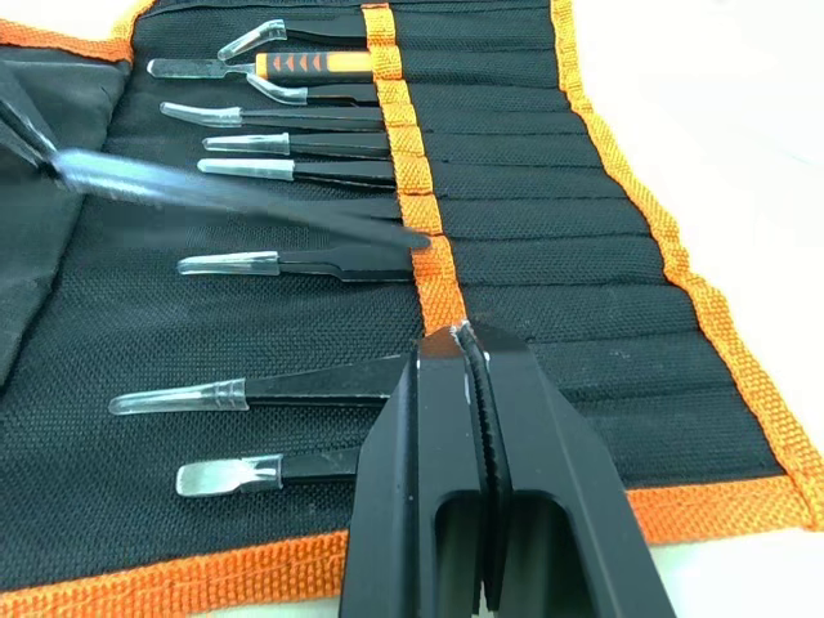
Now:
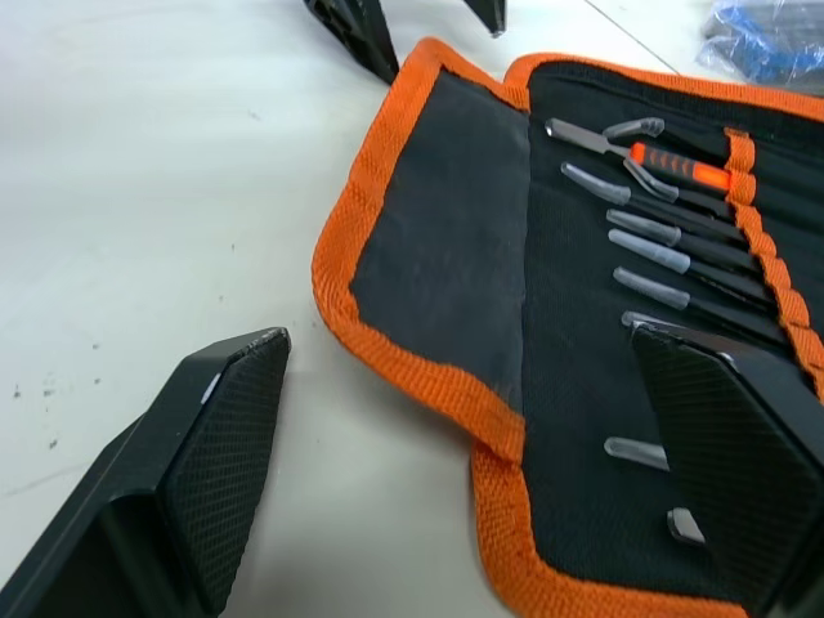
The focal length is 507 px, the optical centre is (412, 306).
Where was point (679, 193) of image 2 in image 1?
[308, 93]
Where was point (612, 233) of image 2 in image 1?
[202, 164]
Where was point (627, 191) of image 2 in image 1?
[237, 110]
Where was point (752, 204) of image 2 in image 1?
[401, 76]
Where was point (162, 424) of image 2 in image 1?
on the gripper
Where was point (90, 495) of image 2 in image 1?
on the gripper
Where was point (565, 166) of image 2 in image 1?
[164, 106]
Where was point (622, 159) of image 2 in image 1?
[245, 76]
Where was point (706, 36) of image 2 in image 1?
out of view
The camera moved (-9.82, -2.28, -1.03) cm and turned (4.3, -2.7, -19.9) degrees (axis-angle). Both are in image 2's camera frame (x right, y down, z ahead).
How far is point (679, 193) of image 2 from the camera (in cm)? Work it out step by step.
Match in image 1: (308, 93)
Lens distortion: small
With the camera's turn undone = (308, 93) rotated by (-4.3, 2.7, 19.9) degrees = (404, 119)
Parallax in x = 404 − 679 = -275 px
Pixels from centre = 404 − 412 = -8 px
Depth = (focal length × move right − pixels from centre × move ahead) / parallax = (507 × (-9.82) − (-8) × (-1.03)) / (-275) = (-4978.74 − 8.24) / (-275) = -4986.98 / (-275) = 18.1 cm
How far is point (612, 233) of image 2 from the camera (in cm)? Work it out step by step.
Match in image 1: (202, 164)
Lens distortion: small
With the camera's turn undone = (202, 164) rotated by (-4.3, 2.7, 19.9) degrees = (285, 149)
Parallax in x = 285 − 612 = -327 px
Pixels from centre = 285 − 412 = -127 px
Depth = (focal length × move right − pixels from centre × move ahead) / parallax = (507 × (-9.82) − (-127) × (-1.03)) / (-327) = (-4978.74 − 130.81) / (-327) = -5109.55 / (-327) = 15.6 cm
